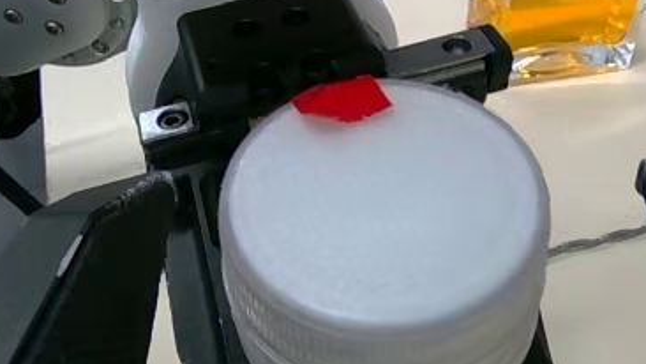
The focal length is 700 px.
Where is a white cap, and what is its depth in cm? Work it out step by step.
Location: (387, 237)
Edges: (223, 258), (546, 258)
Size in pixels = 546 - 223 = 323 px
Real size ~ 4.1 cm
Depth = focal length * real size / size in pixels = 700 * 4.1 / 323 = 8.9 cm
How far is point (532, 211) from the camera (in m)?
0.088
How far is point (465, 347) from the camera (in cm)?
8.0
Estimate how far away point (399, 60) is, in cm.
13.8
